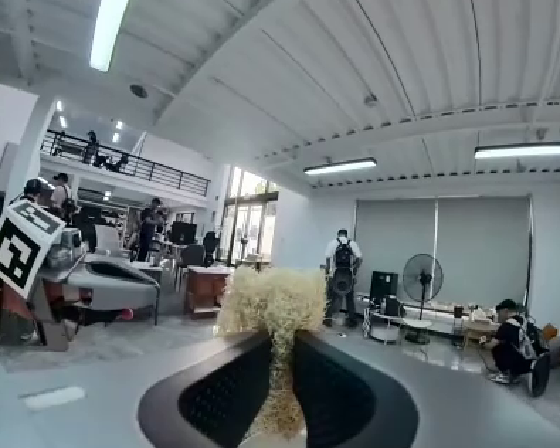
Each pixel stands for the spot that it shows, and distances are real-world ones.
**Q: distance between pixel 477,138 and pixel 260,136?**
That's roughly 2.89m.

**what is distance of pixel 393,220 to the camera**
3.89m, roughly.

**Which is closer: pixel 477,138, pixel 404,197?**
Pretty sure it's pixel 477,138.

